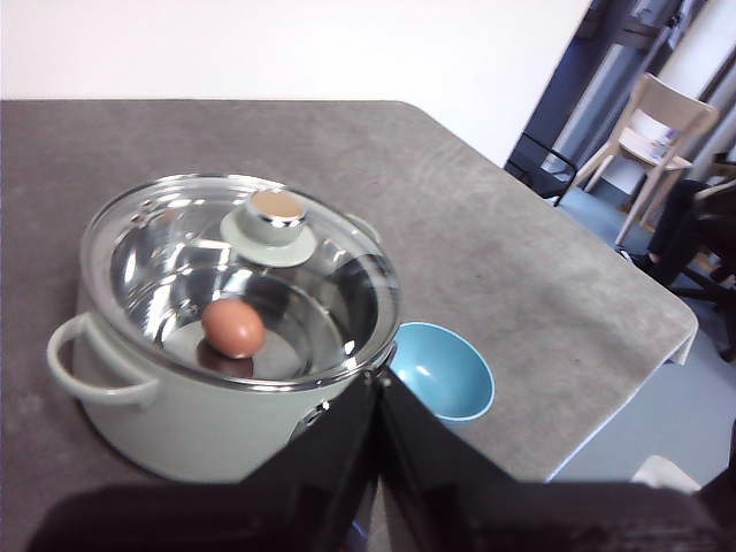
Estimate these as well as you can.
Operator: Estimate how far from the lens the sky-blue plate seen at (x=441, y=369) is. Use a full sentence.
Robot: The depth at the sky-blue plate seen at (x=441, y=369) is 548 mm.
Operator: Estimate how far from the lens the brown egg seen at (x=234, y=327) is. Use a full sentence.
Robot: The depth at the brown egg seen at (x=234, y=327) is 417 mm.
Operator: Estimate how far from the lens pixel (x=135, y=296) is. Tell me briefly.
Robot: The depth at pixel (x=135, y=296) is 403 mm.
Operator: Estimate how far from the lens pixel (x=405, y=35) is. Tell me briefly.
Robot: The depth at pixel (x=405, y=35) is 1099 mm.
